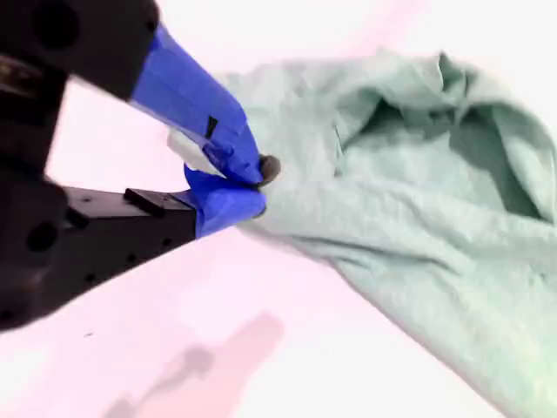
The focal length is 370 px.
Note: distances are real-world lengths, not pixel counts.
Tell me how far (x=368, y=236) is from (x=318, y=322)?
0.05 meters

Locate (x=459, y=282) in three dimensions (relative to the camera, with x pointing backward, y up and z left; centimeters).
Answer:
(-17.1, -4.0, -7.3)

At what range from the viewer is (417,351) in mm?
166

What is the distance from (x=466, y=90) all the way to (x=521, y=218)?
8.3cm

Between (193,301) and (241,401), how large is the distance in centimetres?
6.0

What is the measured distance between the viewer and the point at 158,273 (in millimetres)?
219

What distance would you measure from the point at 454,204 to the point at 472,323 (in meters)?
0.06

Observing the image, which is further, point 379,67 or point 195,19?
point 195,19

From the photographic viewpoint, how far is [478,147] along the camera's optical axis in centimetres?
21.0

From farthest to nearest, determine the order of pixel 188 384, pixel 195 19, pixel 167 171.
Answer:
1. pixel 195 19
2. pixel 167 171
3. pixel 188 384

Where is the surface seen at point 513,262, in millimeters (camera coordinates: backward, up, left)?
(-172, -30, -97)

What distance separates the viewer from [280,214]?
19.1 centimetres

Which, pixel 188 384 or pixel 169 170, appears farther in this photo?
pixel 169 170

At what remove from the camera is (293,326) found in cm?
18.3

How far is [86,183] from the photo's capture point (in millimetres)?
279

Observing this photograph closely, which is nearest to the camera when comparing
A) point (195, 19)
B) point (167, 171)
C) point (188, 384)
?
point (188, 384)

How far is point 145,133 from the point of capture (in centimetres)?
29.6

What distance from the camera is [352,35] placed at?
313mm

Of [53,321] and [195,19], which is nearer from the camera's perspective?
[53,321]

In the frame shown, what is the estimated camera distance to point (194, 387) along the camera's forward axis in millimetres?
177

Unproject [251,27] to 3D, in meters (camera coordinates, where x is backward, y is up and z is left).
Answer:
(-0.353, 0.178, 0.043)

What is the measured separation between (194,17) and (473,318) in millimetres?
379

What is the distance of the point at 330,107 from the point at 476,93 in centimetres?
7.9
